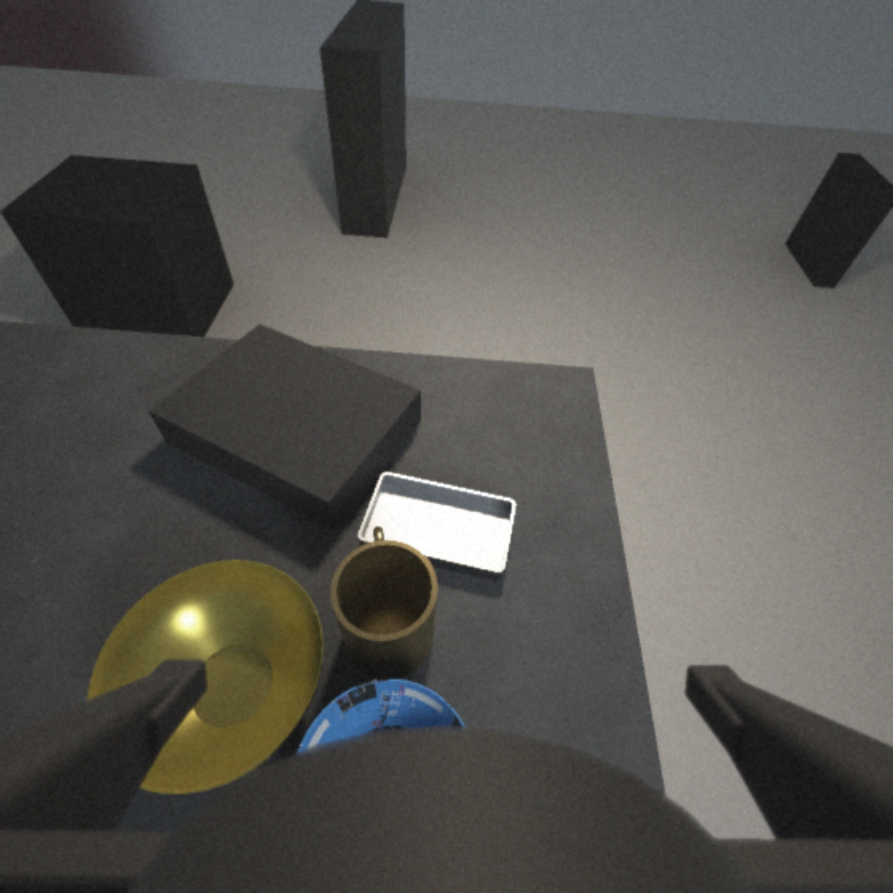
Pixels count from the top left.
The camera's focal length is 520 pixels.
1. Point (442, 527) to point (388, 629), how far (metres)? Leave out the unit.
0.128
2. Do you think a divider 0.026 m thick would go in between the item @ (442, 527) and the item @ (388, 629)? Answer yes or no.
no
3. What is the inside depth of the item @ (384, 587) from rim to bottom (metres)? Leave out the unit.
0.104
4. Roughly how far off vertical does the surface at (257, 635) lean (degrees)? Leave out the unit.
57
